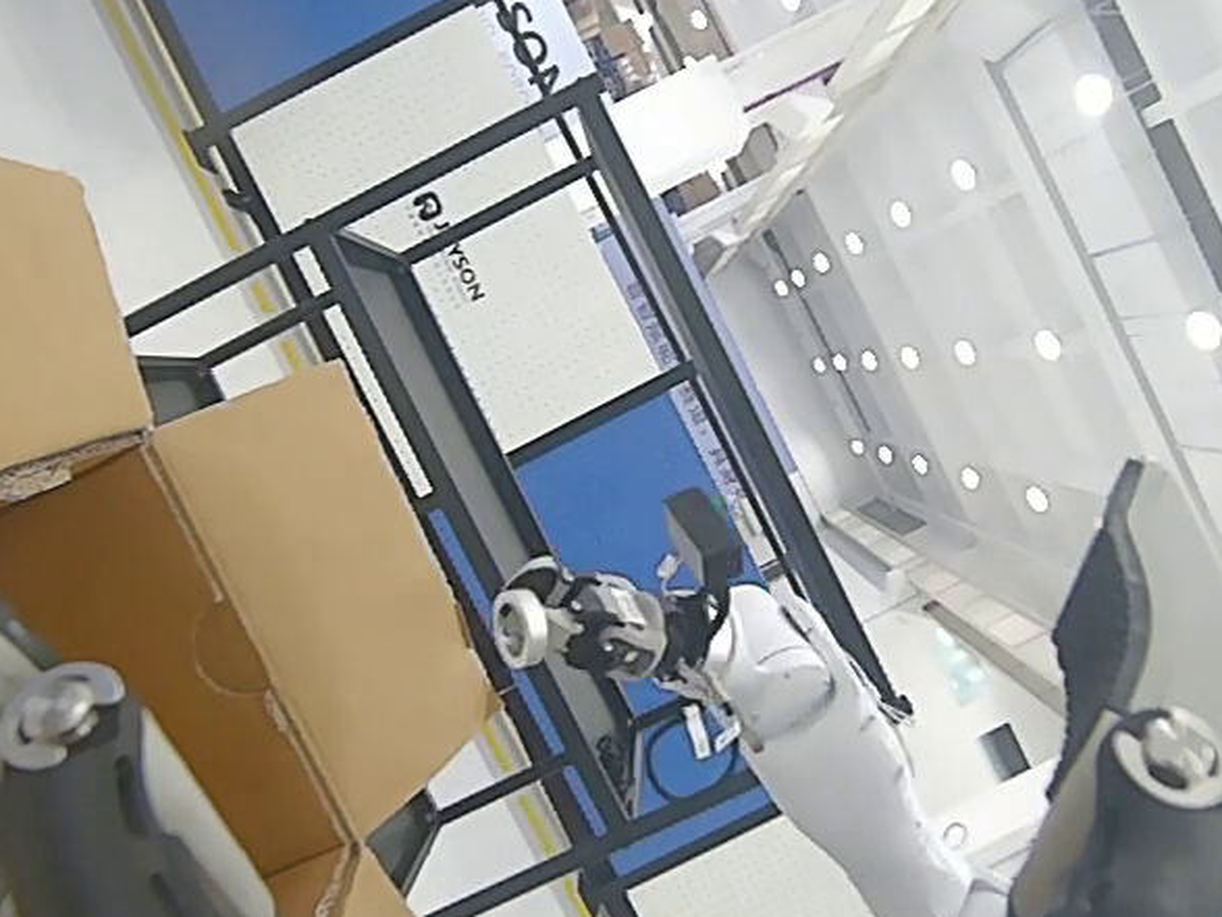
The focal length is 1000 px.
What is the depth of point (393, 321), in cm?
120.0
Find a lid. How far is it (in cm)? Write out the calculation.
Location: (291, 500)
Endpoints: (243, 395), (432, 774)
Size in pixels = √((432 − 243)² + (774 − 395)²) = 424 px
True size ≈ 22.5 cm
Depth = focal length × true size / size in pixels = 1000 × 22.5 / 424 = 53.1 cm
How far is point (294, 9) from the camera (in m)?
3.153
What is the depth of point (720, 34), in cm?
701.1
